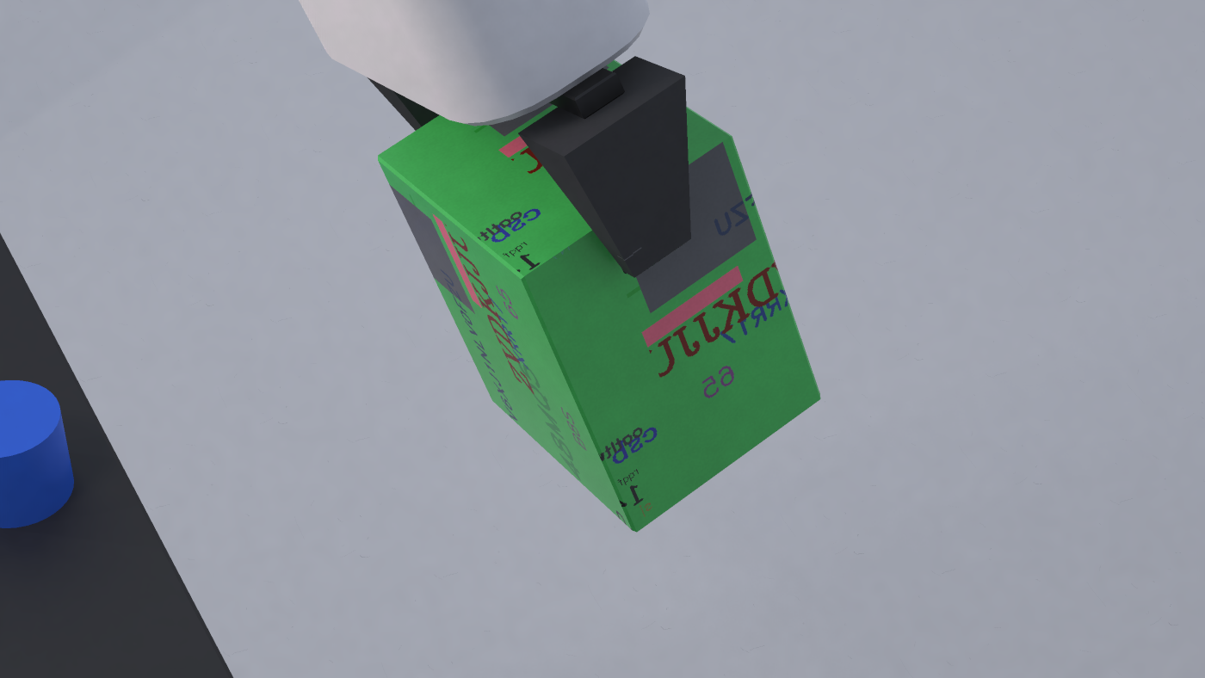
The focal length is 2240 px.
- Given pixel (x=88, y=385) and the box at (x=602, y=332), return the one farther from the camera.
- pixel (x=88, y=385)
- Please give distance of the box at (x=602, y=332) from pixel (x=119, y=443). Roughly is fine.
- about 187 centimetres
- Compute the norm of the vector from pixel (x=869, y=463) to pixel (x=800, y=637). Roughly is fine.
- about 26 centimetres
- In this picture, how far from the camera is pixel (x=59, y=416)? Roughly is fine.
- about 93 centimetres
- Find the distance between pixel (x=127, y=455) and the camera. Roughly is fine.
- about 235 centimetres
- Work out how far pixel (x=869, y=463) is from the camera's viewpoint. Roughly is fine.
- about 235 centimetres
- In this picture, how far from the camera is pixel (x=113, y=411)? Roughly is fine.
- about 240 centimetres
- At what distance from the camera does pixel (x=800, y=637) appear? Roughly is fine.
- about 217 centimetres
